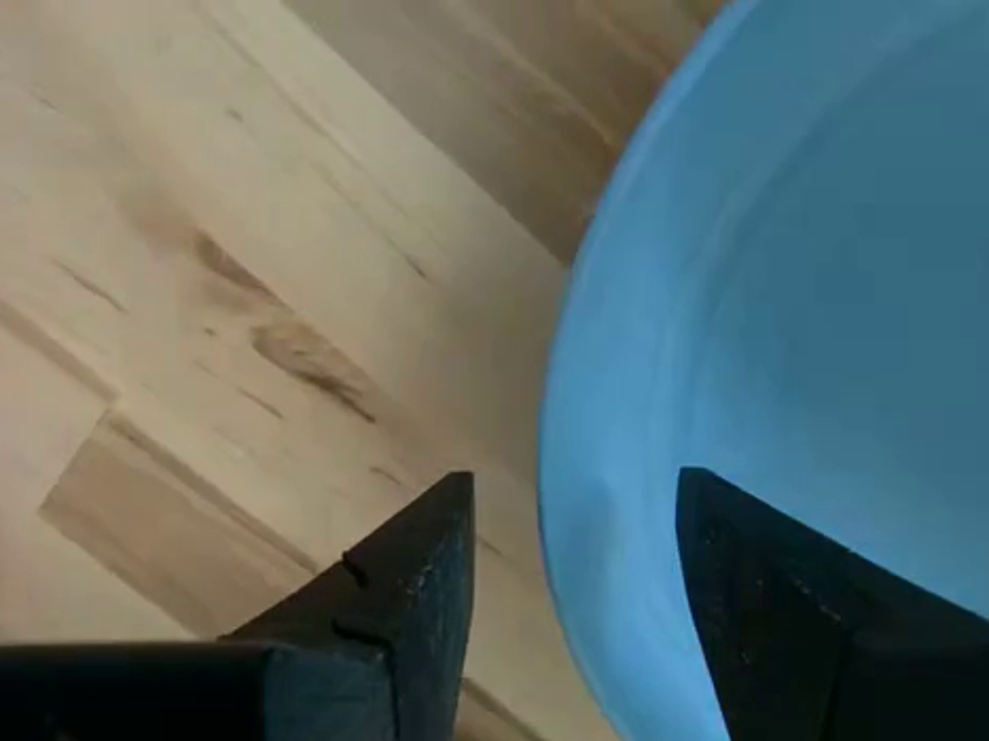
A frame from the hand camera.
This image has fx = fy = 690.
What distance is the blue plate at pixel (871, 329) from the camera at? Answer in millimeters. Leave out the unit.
121
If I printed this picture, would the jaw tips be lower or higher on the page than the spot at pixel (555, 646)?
higher
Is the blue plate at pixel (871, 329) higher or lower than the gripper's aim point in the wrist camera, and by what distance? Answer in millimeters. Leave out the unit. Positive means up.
+22
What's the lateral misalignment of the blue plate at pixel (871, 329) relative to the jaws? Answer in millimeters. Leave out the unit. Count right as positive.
+52
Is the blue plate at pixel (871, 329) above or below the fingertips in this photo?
above
